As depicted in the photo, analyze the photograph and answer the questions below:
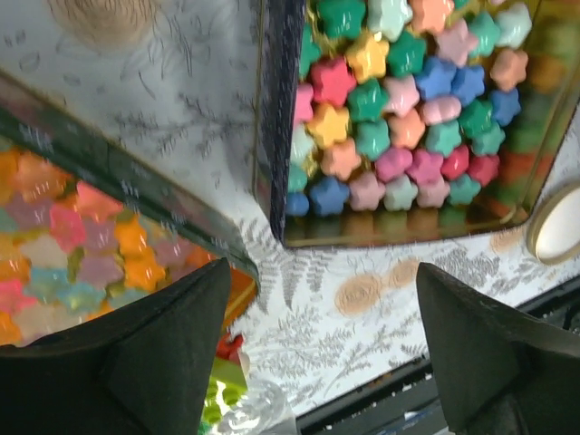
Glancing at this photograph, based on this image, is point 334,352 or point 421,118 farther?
point 334,352

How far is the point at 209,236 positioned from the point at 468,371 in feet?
0.415

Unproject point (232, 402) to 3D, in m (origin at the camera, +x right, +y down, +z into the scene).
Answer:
(-0.034, 0.111, 0.235)

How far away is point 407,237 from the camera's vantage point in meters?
0.214

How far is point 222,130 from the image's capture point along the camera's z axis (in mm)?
207

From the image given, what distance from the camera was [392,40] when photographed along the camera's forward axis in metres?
0.197

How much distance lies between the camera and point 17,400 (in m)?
0.055

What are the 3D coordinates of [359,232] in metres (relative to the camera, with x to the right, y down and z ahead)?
(0.039, 0.008, 0.217)

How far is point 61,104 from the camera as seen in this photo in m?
0.180

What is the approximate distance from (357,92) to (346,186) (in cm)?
5.5

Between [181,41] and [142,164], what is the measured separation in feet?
0.201

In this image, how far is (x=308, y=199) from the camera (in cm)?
22.9

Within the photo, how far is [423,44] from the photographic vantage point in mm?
202

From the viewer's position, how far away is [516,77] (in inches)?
8.86

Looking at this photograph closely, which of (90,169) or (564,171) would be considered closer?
(90,169)

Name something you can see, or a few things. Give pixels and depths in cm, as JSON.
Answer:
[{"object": "candies", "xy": [393, 109], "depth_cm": 21.4}, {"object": "tin", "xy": [271, 109], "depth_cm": 17.5}]

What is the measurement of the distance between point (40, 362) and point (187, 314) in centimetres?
5.3

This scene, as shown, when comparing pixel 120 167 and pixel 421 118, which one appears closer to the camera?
pixel 120 167
